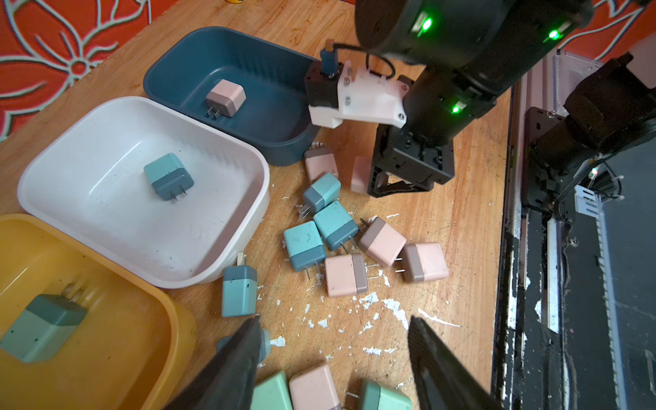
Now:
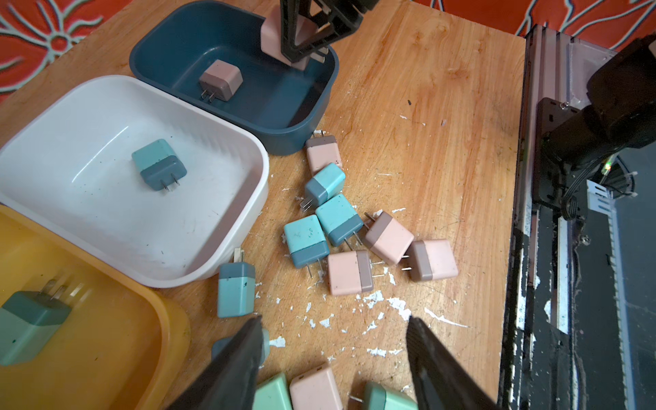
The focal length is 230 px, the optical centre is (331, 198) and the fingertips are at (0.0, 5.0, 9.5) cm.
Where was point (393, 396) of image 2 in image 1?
[388, 392]
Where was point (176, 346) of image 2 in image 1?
[183, 344]
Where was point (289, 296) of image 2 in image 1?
[289, 297]
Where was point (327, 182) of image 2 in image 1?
[324, 190]
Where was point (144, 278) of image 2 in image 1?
[155, 279]
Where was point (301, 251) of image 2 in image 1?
[299, 255]
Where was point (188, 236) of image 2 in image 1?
[194, 243]
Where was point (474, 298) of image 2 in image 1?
[466, 299]
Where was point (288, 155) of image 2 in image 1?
[287, 166]
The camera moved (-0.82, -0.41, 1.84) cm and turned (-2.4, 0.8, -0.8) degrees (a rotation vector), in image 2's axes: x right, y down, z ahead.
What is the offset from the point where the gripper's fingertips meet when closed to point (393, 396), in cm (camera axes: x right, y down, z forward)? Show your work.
Same point in image 1: (388, 392)
Lens distortion: small
With the camera's turn undone = (388, 392) rotated by (2.4, -0.8, 0.8) degrees = (380, 376)
Disparity in y = 376 - 396 = -20 px
Pixels from centre = 376 - 198 = 178 px
Depth = (focal length * move down - pixels from centre * move ahead) / disparity = (230 * (-0.41) - 178 * 1.84) / (-20) = (-94.3 - 327.52) / (-20) = -421.82 / (-20) = 21.1 cm
Right of the camera ≈ 5.7 cm
Down from the camera ≈ 17.1 cm
Offset = (right, down, depth) - fingertips = (5.7, 17.1, 21.1) - (0.0, 5.0, 9.5) = (5.7, 12.1, 11.6) cm
Would closing now pinch that exact spot? no
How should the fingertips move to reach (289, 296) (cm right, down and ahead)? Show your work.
Same point in image 1: (289, 297)
Lens distortion: small, but non-square pixels can throw off triangulation
Depth by eye ≈ 25.4 cm
Right of the camera ≈ -4.6 cm
Down from the camera ≈ 10.1 cm
Offset = (right, down, depth) - fingertips = (-4.6, 10.1, 25.4) - (0.0, 5.0, 9.5) = (-4.6, 5.1, 15.9) cm
Would closing now pinch that exact spot? no
